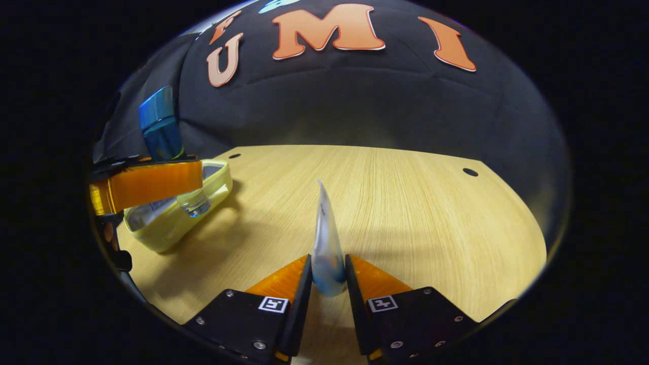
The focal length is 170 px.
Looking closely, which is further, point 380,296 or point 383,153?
point 383,153

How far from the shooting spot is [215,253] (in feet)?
0.623

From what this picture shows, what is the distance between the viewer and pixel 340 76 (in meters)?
0.375

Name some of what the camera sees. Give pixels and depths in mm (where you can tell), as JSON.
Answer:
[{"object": "wooden table", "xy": [405, 213], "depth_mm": 249}, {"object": "white-and-blue tube", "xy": [327, 243], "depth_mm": 119}, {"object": "open pale-yellow suitcase", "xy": [177, 215]}]

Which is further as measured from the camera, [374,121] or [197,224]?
[374,121]

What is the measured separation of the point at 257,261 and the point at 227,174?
0.705ft

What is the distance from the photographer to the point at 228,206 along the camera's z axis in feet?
0.966

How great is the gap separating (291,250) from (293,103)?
1.672 feet

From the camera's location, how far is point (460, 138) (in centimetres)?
38.0

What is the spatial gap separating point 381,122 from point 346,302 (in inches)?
20.21

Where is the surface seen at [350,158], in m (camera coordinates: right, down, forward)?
(0.069, -0.093, 0.461)

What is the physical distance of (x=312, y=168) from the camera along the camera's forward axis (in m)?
0.426

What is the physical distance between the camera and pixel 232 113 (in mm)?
555

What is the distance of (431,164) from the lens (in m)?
0.401

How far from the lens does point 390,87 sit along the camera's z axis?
36.0cm

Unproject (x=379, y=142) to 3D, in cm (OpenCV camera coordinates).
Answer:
(17.8, -17.2, 50.9)

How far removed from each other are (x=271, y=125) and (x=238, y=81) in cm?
27.5

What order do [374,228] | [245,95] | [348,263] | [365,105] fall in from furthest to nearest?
[245,95]
[365,105]
[374,228]
[348,263]
